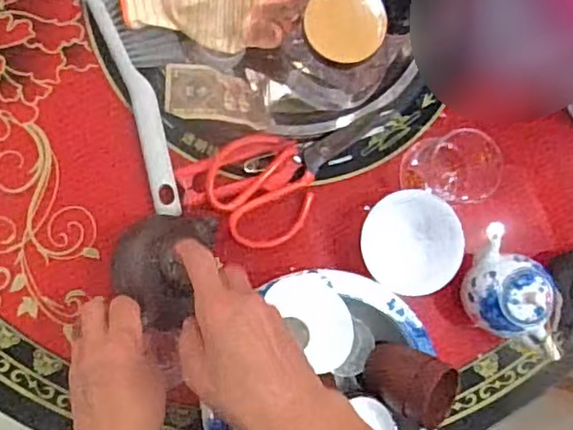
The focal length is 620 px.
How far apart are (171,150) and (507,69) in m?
0.320

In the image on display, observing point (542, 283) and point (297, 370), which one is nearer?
point (297, 370)

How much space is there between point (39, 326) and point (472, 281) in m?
0.392

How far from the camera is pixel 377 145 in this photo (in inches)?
24.06

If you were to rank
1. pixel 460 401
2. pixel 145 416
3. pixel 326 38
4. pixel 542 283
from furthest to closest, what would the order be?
pixel 460 401 > pixel 542 283 > pixel 326 38 > pixel 145 416

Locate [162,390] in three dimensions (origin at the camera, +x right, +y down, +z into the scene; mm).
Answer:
(-91, 129, 452)

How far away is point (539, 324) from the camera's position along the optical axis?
0.550 metres

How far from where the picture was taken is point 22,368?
1.787 ft

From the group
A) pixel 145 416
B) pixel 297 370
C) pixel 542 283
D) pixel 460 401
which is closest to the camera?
pixel 297 370

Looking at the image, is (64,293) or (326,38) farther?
(64,293)

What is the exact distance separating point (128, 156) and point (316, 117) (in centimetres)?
17.9

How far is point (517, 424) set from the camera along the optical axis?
4.297ft

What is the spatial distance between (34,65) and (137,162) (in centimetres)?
12.9

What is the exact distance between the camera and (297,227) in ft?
1.892

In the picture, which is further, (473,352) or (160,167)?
(473,352)

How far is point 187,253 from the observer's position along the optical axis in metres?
0.424

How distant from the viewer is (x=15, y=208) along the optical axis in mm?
550

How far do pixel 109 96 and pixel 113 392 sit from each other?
10.87 inches

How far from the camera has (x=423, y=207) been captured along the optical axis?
21.55 inches

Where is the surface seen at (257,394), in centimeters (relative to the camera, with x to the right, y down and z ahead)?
(-1.7, 10.8, 37.2)

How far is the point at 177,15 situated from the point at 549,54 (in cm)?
32.5

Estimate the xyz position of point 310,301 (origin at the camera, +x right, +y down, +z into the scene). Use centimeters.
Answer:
(2.0, 7.2, 52.2)

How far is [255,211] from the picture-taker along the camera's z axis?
1.863ft
